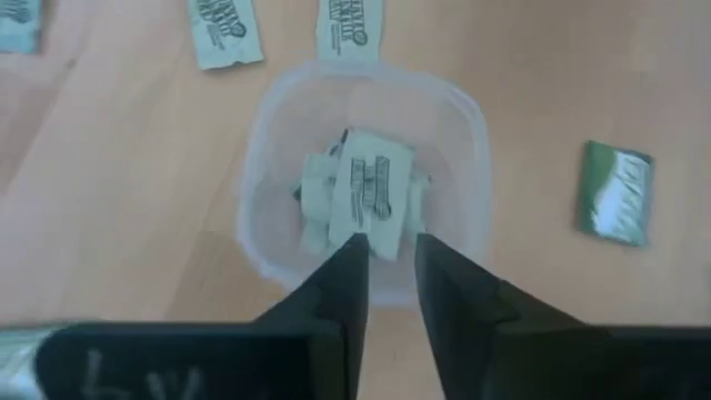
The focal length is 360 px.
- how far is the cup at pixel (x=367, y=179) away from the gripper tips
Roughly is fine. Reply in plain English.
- About 67 mm straight-line.
